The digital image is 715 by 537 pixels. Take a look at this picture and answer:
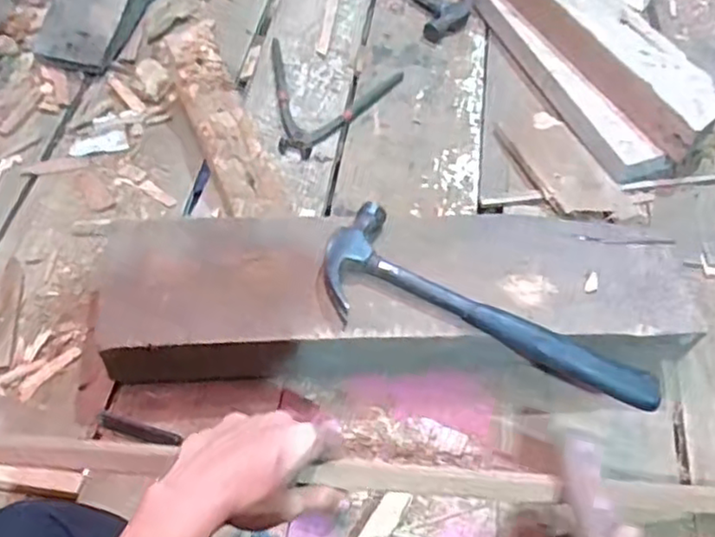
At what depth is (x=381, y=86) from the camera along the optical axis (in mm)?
954

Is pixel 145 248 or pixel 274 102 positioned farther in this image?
pixel 274 102

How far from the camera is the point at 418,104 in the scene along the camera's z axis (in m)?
0.943

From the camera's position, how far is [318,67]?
3.171ft

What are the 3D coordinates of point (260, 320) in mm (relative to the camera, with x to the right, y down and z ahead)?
(-90, 47, 627)

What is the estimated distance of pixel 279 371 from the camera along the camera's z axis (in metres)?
0.672

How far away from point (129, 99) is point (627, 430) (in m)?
0.720

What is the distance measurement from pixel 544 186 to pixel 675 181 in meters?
0.186

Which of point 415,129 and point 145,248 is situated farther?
point 415,129

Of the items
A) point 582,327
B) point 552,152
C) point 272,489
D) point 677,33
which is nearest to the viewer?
point 272,489

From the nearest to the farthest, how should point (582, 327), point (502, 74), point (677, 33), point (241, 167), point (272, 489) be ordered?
point (272, 489) < point (582, 327) < point (241, 167) < point (502, 74) < point (677, 33)

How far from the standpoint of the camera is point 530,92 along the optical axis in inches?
37.77

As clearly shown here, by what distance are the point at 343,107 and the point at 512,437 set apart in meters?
0.487

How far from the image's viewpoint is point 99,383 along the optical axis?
26.68 inches

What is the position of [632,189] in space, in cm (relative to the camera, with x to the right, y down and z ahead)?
(36.0, -10.4, 89.1)

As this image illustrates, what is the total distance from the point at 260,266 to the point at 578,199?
41.5cm

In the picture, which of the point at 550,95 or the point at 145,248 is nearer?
the point at 145,248

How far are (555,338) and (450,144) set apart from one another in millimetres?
372

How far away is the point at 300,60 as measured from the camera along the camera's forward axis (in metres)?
0.972

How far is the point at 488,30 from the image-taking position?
41.27 inches

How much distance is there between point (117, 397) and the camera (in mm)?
668

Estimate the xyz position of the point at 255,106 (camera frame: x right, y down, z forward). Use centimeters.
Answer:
(-13.4, -21.3, 89.6)

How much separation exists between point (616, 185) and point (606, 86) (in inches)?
6.49
